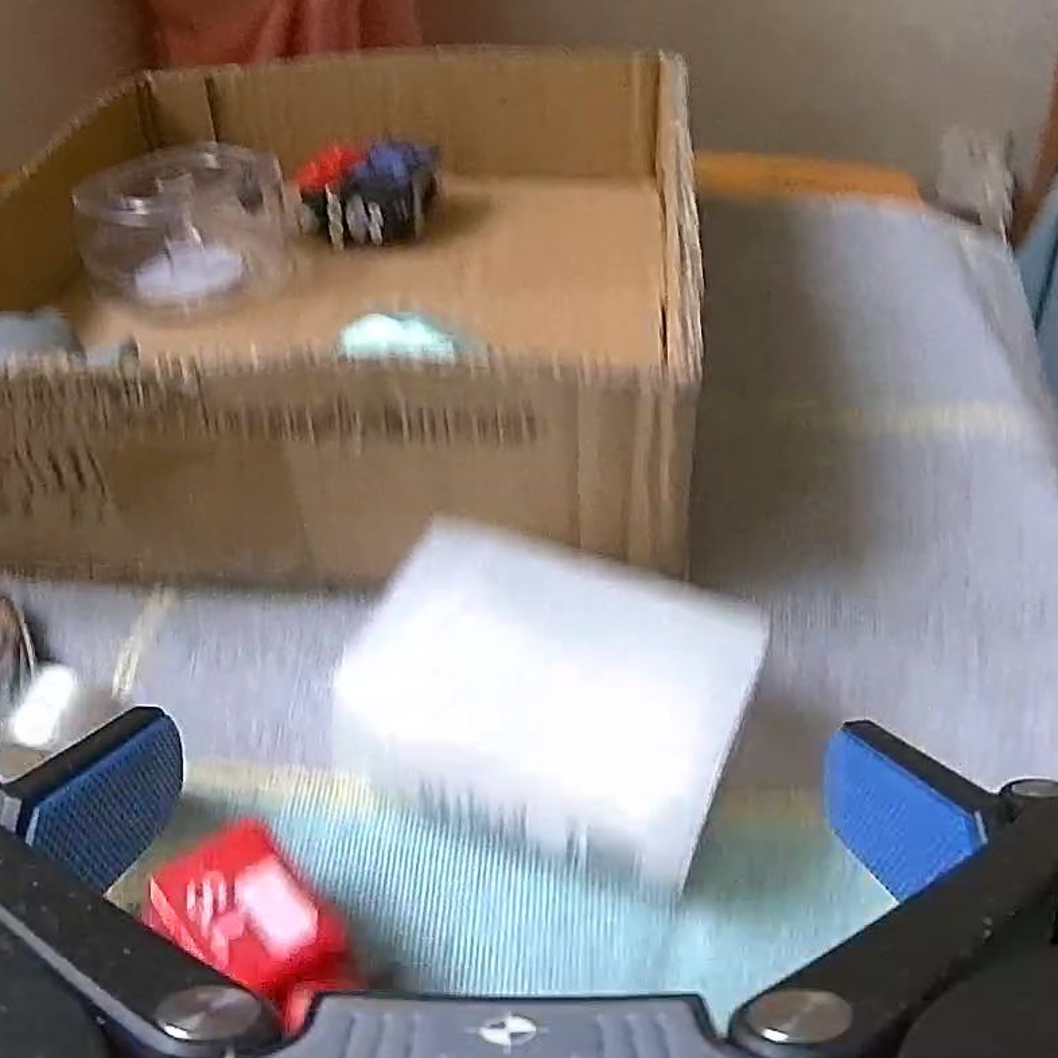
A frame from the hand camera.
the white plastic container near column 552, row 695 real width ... 8 centimeters.
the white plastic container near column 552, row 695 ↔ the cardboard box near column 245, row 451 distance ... 10 centimeters.
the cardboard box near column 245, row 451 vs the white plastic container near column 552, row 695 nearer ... The white plastic container.
